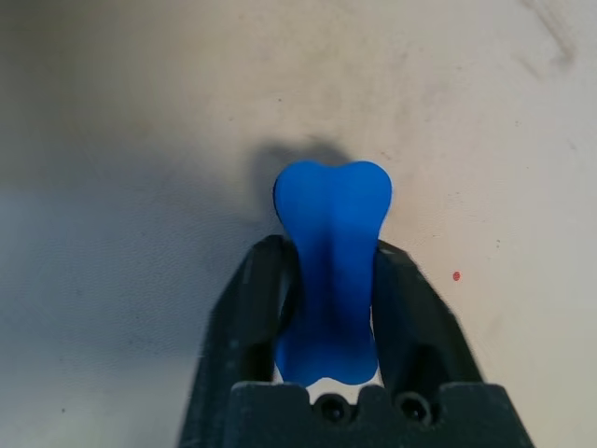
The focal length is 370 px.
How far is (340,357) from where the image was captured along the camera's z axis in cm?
11.3

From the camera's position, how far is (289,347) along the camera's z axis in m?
0.11

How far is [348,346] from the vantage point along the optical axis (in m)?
0.11

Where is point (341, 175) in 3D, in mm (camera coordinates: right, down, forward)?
(14, -14, 107)

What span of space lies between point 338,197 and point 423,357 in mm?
49

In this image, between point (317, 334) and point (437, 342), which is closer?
point (437, 342)

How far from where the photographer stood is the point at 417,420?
0.208 feet

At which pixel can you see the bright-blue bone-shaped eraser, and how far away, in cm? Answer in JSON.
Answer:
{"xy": [330, 233], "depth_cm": 10.9}

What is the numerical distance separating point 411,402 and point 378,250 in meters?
0.05

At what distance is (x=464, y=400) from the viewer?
64 mm

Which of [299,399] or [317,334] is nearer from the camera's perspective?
[299,399]

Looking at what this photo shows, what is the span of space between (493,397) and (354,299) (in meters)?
0.05

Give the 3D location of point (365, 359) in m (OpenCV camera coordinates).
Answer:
(0.022, 0.042, 0.113)

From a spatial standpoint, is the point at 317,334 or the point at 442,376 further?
the point at 317,334

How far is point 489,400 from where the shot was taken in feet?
0.21

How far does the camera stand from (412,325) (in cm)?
8.4

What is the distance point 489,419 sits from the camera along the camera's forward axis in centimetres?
6.2

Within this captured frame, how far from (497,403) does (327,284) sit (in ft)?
0.18
